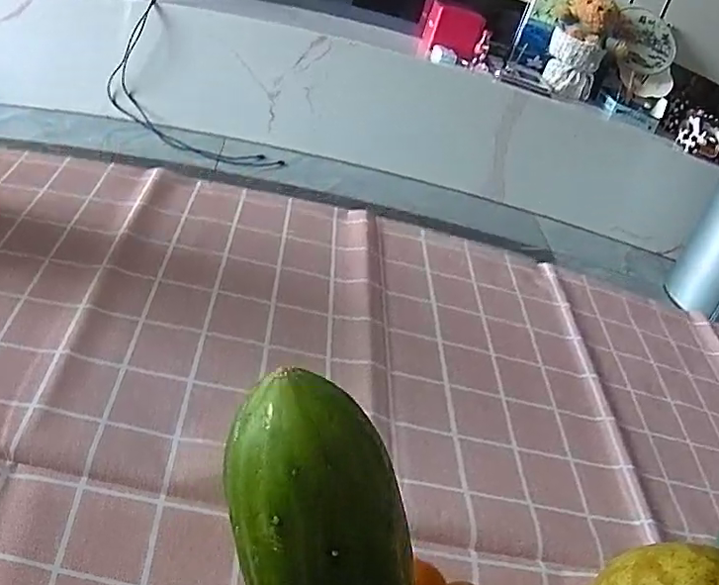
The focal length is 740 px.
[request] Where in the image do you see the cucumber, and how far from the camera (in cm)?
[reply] [325, 579], 11 cm
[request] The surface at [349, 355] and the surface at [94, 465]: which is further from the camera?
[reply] The surface at [349, 355]
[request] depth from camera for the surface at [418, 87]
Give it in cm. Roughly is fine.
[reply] 168 cm
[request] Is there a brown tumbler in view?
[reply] No
